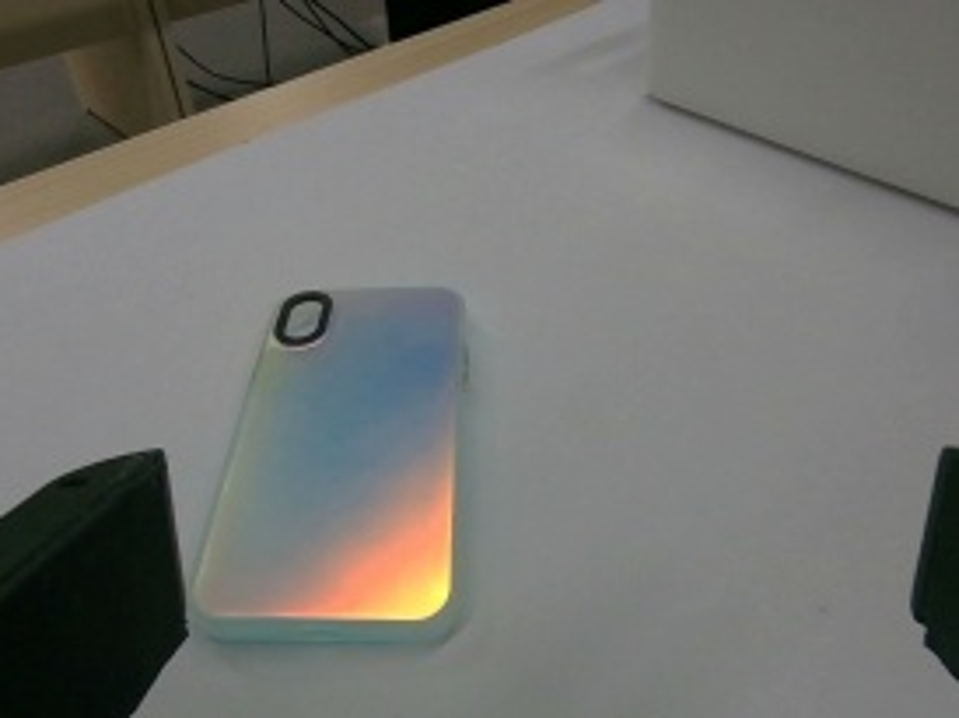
> Quick one: is the phone at (341, 464) under 200 mm wide?
yes
> Estimate depth: the long white bin at (953, 106). Give it in mm.
approx. 323 mm
> Tell me how far it is between the phone at (341, 464) and the long white bin at (953, 106). Give it in mm.
approx. 299 mm
